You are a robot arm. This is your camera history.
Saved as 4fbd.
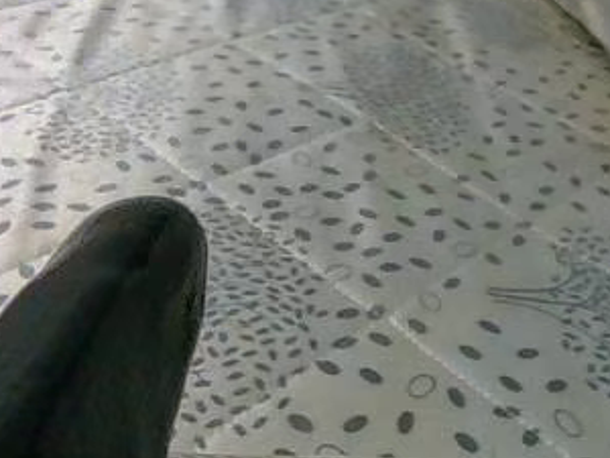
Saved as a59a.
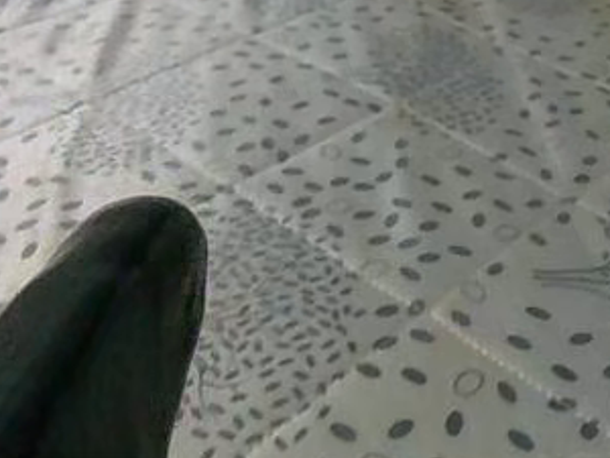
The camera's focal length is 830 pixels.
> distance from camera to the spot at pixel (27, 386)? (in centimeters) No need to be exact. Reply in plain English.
About 7 cm.
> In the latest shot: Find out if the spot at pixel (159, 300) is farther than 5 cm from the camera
yes
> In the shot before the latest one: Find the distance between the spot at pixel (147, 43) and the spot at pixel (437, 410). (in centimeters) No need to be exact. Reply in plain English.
Straight line: 28 cm.
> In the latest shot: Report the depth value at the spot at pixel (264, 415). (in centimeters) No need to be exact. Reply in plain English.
Somewhere near 26 cm.
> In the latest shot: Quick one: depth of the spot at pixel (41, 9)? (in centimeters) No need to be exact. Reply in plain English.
Roughly 49 cm from the viewpoint.
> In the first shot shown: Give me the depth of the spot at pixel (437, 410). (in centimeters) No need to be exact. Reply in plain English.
I'd say 27 cm.
